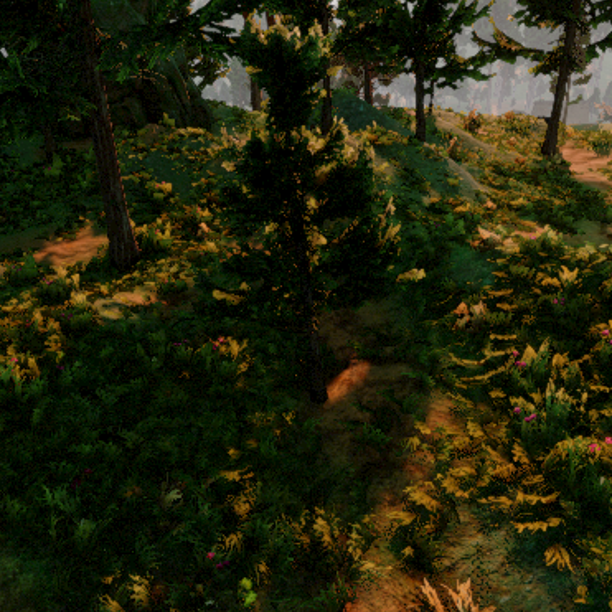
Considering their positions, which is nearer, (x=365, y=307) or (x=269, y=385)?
(x=269, y=385)

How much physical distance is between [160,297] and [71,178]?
5.83 meters

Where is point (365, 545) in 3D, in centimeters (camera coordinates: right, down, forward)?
(43, 176, 404)

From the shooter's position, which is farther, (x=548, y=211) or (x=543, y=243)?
(x=548, y=211)

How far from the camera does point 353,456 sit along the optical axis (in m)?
4.88

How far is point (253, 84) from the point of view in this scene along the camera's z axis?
30387 mm

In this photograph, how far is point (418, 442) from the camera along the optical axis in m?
4.79

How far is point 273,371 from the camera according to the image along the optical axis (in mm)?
6252

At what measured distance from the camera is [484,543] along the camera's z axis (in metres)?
3.76

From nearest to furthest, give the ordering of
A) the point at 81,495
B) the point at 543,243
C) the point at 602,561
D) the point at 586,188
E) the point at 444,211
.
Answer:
1. the point at 602,561
2. the point at 81,495
3. the point at 543,243
4. the point at 444,211
5. the point at 586,188

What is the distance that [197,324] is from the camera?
725 centimetres

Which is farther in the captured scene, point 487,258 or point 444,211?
point 444,211

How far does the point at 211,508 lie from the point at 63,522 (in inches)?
46.2

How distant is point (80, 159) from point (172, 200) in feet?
9.91

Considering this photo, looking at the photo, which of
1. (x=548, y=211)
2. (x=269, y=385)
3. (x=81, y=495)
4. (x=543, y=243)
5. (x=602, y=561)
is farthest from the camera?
(x=548, y=211)

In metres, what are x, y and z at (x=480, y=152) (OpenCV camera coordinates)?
(6.30, -5.62, 19.30)

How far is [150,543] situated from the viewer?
4.14 meters

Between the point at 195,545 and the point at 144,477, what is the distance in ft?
2.97

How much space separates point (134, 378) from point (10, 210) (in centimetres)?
738

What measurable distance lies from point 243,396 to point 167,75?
1259 cm

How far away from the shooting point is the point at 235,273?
434cm

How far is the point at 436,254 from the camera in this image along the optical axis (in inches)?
301

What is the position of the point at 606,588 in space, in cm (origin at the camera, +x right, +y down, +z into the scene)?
(166, 156, 312)
